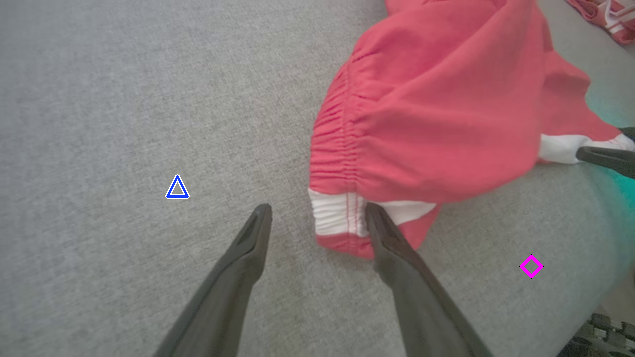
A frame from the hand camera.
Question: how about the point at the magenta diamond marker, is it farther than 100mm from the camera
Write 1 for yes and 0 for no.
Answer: 1

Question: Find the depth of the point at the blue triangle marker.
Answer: 114mm

